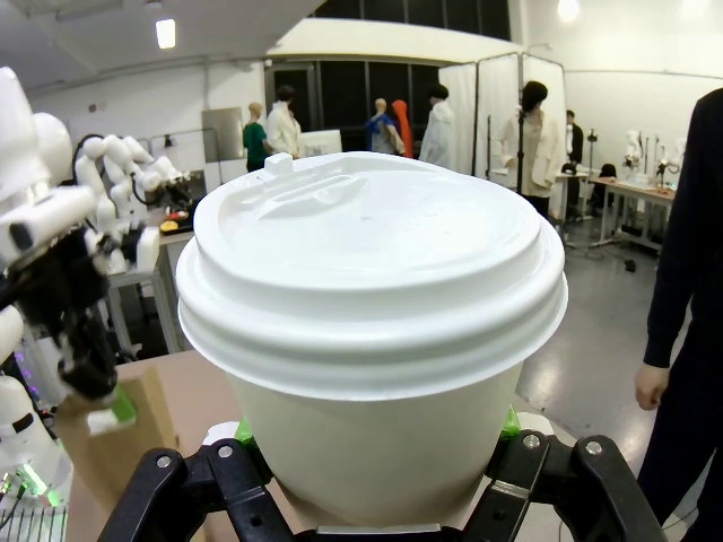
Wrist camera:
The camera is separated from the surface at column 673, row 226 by two feet.
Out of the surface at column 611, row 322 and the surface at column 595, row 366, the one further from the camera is the surface at column 611, row 322.
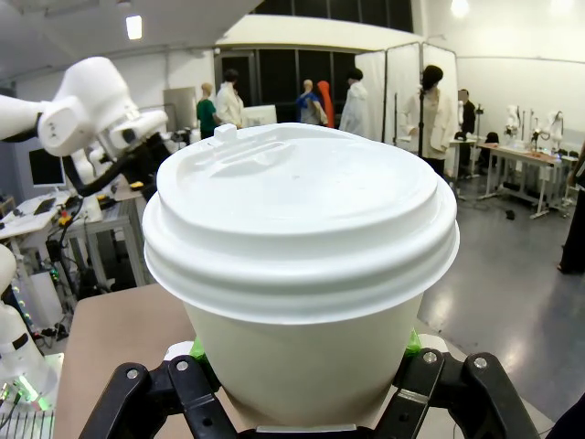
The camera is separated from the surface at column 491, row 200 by fifteen feet.
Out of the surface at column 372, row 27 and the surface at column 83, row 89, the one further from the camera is the surface at column 372, row 27.
